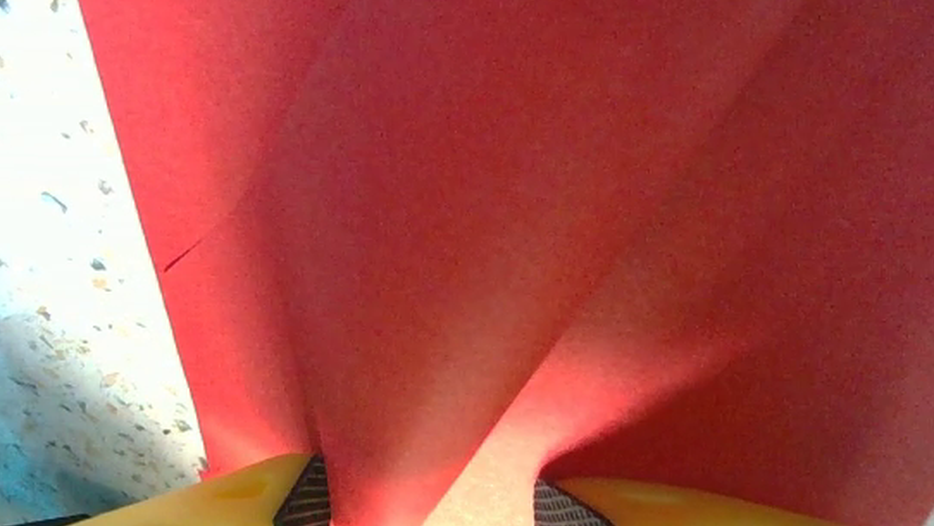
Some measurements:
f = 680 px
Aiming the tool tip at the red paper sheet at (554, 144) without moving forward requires 9 mm to the right and 53 mm up.
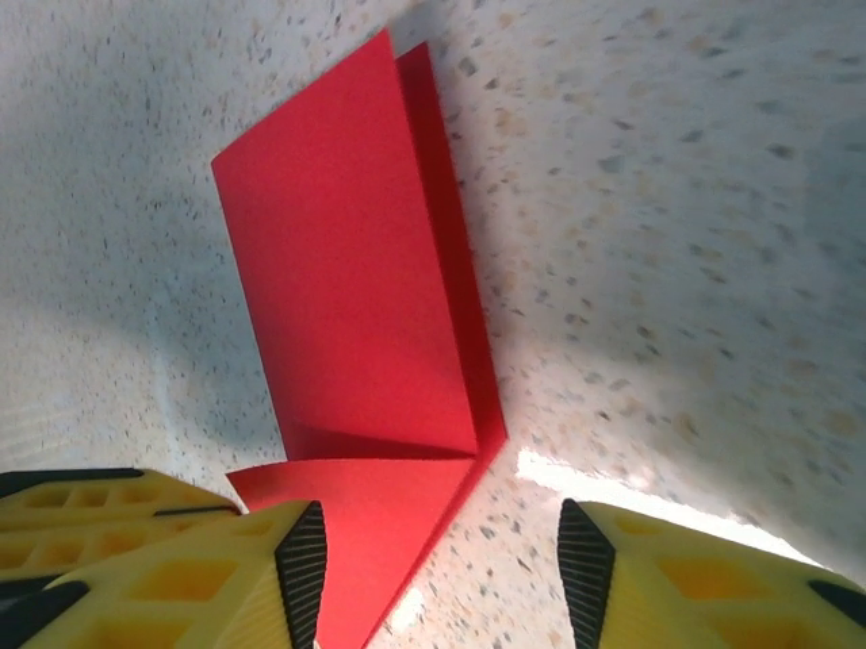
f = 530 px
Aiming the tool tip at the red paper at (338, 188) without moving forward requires 27 mm to the left and 44 mm up.
